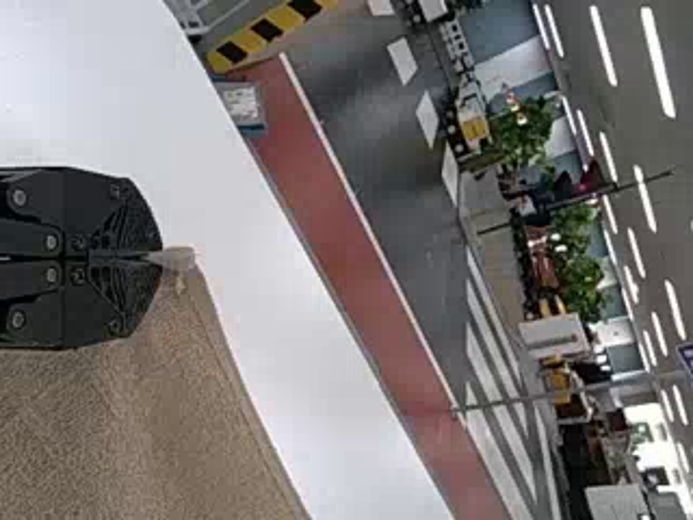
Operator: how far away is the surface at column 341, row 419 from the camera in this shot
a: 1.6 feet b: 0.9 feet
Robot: a
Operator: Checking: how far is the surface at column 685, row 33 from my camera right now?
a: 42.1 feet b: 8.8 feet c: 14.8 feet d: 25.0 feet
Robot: c
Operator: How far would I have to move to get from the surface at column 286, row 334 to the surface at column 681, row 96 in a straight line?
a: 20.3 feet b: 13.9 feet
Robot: a
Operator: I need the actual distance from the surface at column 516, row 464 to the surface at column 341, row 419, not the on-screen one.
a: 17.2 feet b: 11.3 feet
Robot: a
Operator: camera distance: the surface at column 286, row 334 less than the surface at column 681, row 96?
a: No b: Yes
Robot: b
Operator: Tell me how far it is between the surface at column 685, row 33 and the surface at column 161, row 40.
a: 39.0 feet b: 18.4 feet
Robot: b
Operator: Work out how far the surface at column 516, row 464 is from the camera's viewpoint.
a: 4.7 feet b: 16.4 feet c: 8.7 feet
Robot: b
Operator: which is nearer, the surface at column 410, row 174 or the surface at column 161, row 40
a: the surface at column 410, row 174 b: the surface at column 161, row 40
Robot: b
